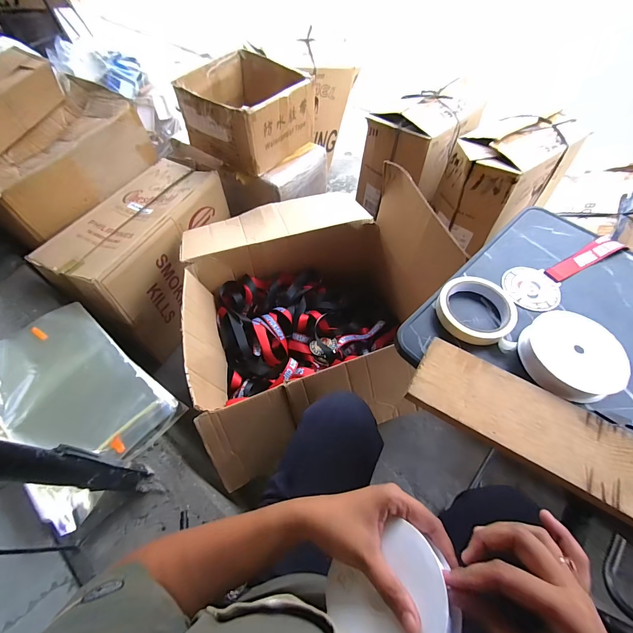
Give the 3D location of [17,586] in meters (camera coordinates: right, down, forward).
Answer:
(-0.519, 0.469, 0.568)

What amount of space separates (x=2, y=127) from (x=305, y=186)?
902 millimetres

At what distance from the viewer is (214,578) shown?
31.5 cm

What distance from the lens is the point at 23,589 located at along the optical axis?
56.5 centimetres

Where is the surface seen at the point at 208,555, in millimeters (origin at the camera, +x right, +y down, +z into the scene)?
(-104, 230, 315)

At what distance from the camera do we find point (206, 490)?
64.9cm

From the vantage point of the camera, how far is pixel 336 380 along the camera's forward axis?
0.715 meters

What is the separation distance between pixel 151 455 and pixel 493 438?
2.151 feet

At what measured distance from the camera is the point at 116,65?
1.154 meters

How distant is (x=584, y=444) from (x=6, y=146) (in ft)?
4.817

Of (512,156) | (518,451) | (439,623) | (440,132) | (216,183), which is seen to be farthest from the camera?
(216,183)

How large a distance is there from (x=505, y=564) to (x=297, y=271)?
87.3 centimetres

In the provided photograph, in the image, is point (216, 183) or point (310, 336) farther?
point (216, 183)

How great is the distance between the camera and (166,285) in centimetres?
105.6

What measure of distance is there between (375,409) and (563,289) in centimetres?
44.8

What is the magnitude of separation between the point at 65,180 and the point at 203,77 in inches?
22.14

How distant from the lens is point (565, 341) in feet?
1.272

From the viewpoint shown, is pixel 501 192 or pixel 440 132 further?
pixel 440 132

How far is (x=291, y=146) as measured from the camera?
3.927ft

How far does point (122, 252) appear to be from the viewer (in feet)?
2.987

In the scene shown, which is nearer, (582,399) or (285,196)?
(582,399)

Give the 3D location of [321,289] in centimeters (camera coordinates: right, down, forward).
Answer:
(1.5, -8.8, 106.0)

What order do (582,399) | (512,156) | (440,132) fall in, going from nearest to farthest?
(582,399), (512,156), (440,132)
